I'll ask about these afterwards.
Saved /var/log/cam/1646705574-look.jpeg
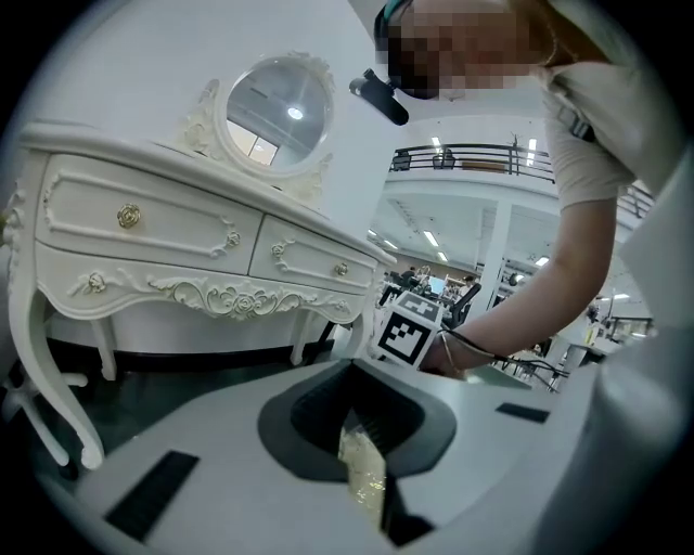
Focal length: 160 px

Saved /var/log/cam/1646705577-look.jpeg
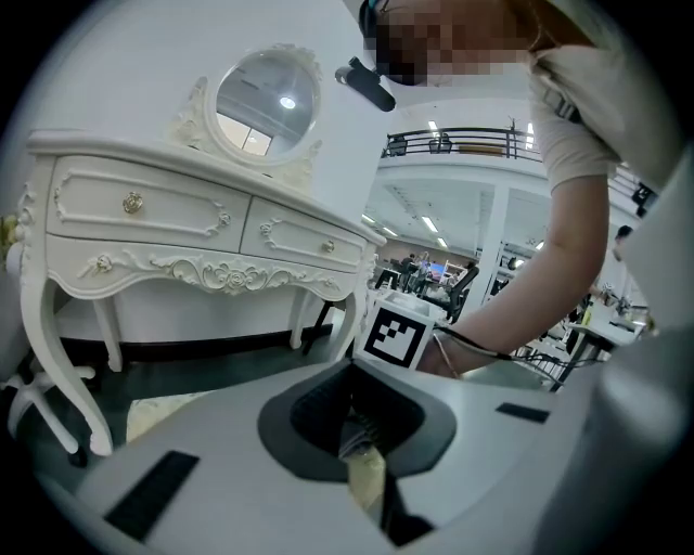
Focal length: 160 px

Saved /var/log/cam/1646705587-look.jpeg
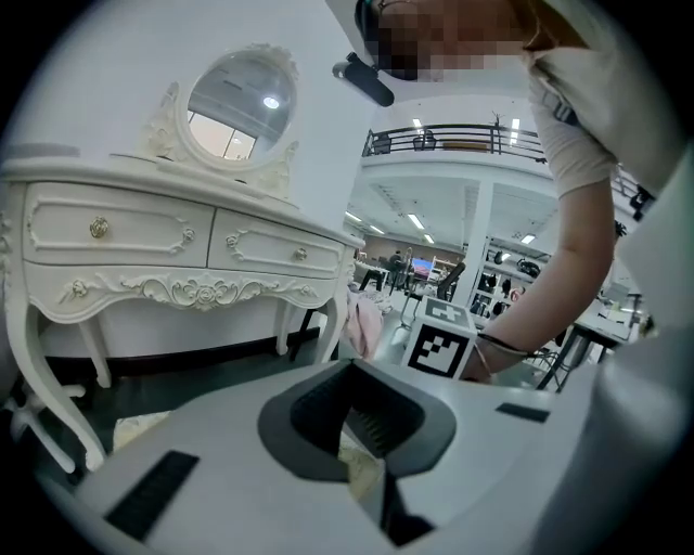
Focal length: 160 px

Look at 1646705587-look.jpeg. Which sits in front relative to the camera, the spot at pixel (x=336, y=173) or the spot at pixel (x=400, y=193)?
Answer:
Looks like the spot at pixel (x=336, y=173).
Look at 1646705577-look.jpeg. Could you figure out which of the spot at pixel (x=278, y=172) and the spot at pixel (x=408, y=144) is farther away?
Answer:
Looks like the spot at pixel (x=408, y=144).
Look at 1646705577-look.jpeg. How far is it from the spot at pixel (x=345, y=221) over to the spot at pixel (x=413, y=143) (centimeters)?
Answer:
Somewhere around 386.5 centimeters.
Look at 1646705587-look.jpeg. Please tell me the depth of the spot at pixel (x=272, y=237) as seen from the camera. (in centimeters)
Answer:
34.6 centimeters, roughly.
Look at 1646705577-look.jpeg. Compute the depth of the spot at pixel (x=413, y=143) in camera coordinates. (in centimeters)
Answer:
It's roughly 279.0 centimeters from the lens.
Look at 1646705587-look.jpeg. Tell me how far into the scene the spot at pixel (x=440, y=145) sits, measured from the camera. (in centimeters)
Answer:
I'd say 231.5 centimeters.
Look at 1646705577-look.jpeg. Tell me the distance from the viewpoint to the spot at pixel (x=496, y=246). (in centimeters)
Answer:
I'd estimate 176.6 centimeters.
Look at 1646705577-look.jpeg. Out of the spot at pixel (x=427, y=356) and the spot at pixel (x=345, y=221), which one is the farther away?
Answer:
The spot at pixel (x=345, y=221), I'd say.
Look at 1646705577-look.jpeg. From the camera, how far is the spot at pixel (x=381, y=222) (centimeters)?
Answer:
The depth is 488.1 centimeters.
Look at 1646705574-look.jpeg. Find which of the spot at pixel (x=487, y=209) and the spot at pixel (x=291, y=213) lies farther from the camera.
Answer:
The spot at pixel (x=487, y=209), I'd say.
